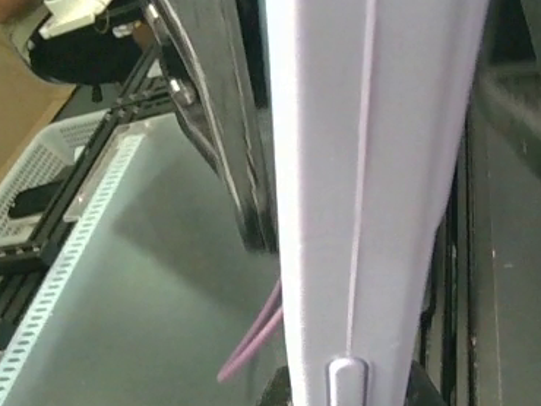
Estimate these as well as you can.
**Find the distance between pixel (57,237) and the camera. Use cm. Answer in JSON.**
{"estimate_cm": 80.2}

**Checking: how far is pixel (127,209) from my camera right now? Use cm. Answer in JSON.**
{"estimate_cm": 78.2}

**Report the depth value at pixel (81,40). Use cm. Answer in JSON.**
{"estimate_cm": 142.8}

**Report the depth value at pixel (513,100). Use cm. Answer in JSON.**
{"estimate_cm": 13.7}

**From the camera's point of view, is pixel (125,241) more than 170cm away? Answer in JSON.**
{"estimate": false}

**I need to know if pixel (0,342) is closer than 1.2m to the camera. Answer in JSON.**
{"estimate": true}

